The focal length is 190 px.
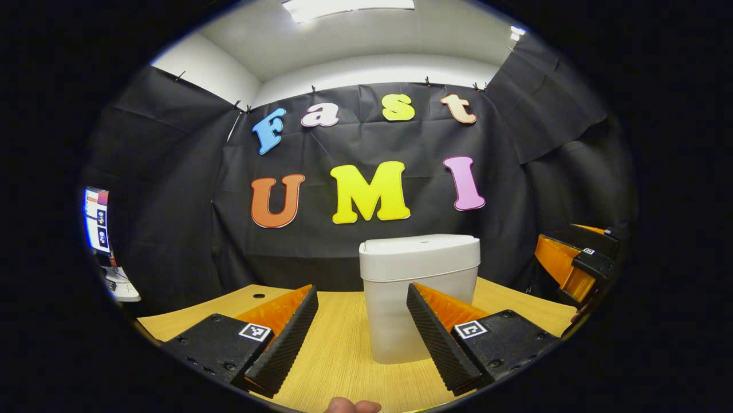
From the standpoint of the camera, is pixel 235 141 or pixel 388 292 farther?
pixel 235 141

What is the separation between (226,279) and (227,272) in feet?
0.148

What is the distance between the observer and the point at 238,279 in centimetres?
68.0

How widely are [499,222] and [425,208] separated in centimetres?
39.8

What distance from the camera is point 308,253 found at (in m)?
0.693

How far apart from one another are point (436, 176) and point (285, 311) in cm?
78.2

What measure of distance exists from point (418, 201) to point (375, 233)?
0.767 feet

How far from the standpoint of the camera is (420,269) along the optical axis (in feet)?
0.695

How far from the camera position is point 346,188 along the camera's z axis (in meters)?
0.755

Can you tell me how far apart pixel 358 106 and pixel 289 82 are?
0.767 metres

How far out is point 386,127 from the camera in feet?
2.667

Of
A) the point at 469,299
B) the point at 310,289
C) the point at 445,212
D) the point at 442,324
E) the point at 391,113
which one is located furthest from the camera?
the point at 391,113

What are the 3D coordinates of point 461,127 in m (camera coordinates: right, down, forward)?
(0.518, -0.504, 0.778)

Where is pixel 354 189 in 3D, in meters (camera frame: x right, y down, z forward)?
(-0.040, -0.099, 0.752)

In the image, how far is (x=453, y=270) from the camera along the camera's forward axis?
0.212m

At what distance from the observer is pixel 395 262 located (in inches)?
8.44

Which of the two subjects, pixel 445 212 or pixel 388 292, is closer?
pixel 388 292

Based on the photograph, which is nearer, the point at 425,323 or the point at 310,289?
the point at 425,323

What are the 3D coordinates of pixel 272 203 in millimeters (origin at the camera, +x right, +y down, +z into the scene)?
(-411, -34, 753)

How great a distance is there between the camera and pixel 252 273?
688mm

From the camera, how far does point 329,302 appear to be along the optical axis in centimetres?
55.6

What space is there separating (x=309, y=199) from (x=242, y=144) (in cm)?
58.5

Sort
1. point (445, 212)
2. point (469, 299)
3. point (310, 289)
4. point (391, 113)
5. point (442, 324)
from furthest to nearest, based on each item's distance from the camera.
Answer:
point (391, 113), point (445, 212), point (469, 299), point (310, 289), point (442, 324)
